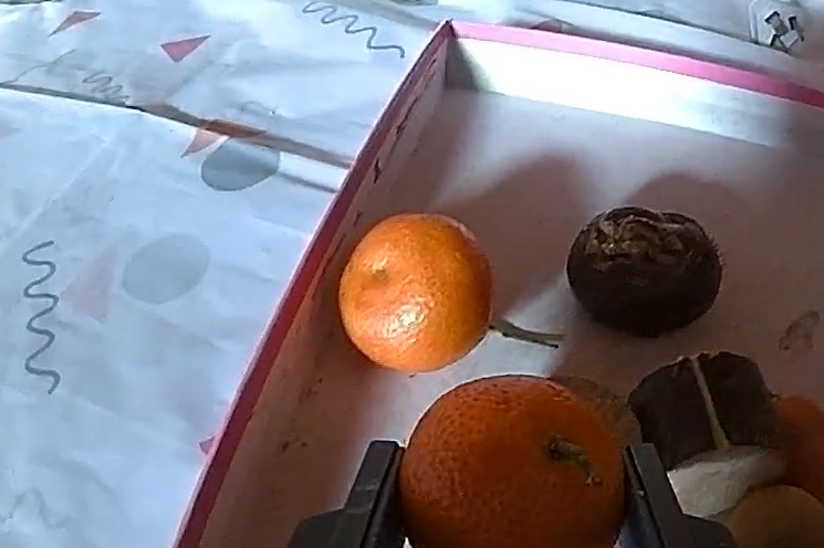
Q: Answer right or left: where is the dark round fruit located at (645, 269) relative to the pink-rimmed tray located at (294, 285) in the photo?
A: right
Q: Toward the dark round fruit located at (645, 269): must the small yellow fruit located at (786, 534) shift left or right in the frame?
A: left
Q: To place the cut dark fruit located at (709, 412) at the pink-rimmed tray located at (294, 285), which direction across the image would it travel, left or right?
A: left
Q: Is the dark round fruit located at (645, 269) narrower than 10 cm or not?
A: yes
